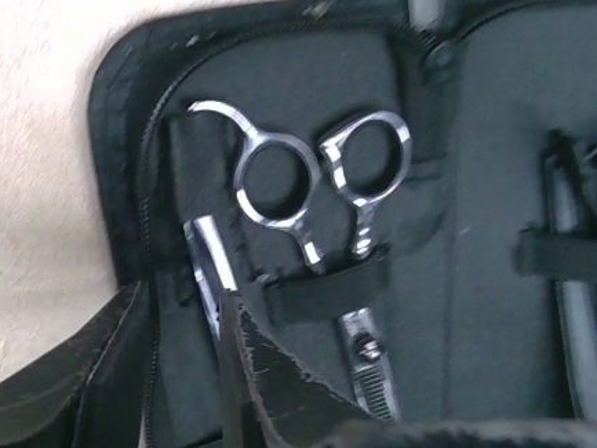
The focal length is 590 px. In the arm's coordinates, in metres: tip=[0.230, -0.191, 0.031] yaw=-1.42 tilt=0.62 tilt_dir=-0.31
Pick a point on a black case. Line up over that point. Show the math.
Black case: pixel (556, 48)
Spot straight below the gripper: (167, 274)
Gap right in the picture ≈ 0.109 m
Gap up in the picture ≈ 0.060 m
Picture right, in the arm's axes = (cos(yaw), sin(yaw)) = (cos(-1.42), sin(-1.42)) = (0.150, -0.989)
Picture up, in the arm's axes = (-sin(yaw), cos(yaw)) = (0.989, 0.150)
Move = gap right × picture right + gap up × picture up = 0.109 × (0.150, -0.989) + 0.060 × (0.989, 0.150) = (0.076, -0.099) m
Goal = tip + move = (0.230, -0.191) + (0.076, -0.099) = (0.306, -0.290) m
Length of the move = √(0.076² + (-0.099)²) = 0.125 m
Already lined up (within 0.02 m)? 0.125 ≥ 0.02, so no
